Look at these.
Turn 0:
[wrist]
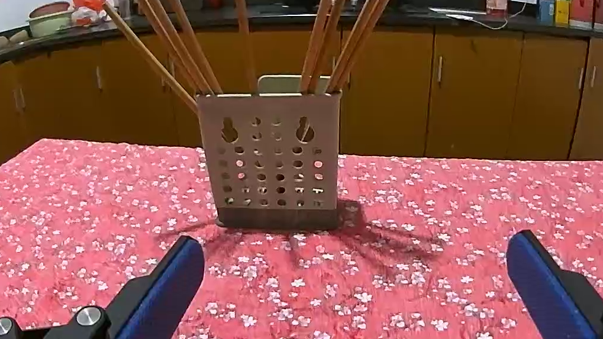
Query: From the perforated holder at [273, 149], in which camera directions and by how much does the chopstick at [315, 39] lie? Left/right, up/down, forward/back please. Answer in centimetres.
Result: right: 4.4, up: 8.5 and back: 5.4
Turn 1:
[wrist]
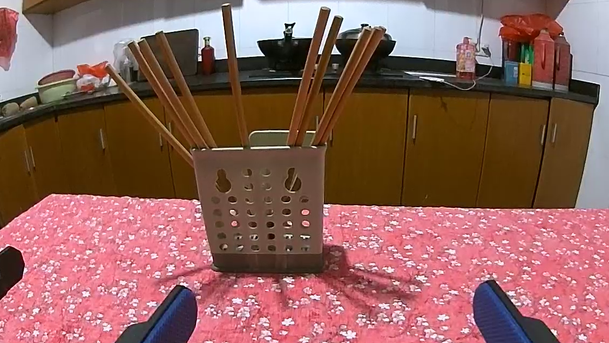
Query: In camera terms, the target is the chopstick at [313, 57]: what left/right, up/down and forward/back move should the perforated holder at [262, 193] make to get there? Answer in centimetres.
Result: right: 5.4, up: 10.3 and back: 8.2
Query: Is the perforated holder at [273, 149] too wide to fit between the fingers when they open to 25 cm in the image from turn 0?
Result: no
